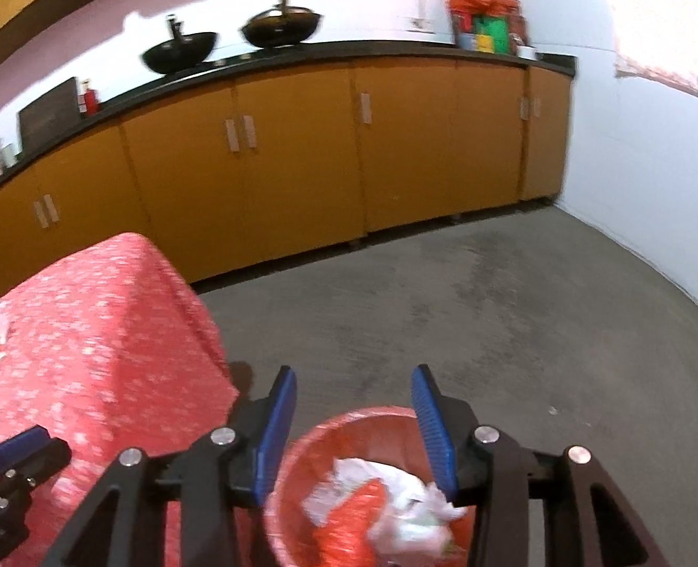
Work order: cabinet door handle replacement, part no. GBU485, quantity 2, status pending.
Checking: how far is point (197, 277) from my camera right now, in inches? around 43.6in
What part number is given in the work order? The part number is GBU485.
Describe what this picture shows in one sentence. A two-fingered gripper with blue tips is above a red bin holding plastic bags, beside a red patterned cloth, with brown cabinets and dark pans on a counter in the background.
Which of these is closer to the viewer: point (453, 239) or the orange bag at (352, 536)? the orange bag at (352, 536)
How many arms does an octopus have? Eight arms
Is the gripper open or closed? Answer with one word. Open
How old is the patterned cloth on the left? The photo can't show how old the cloth is.
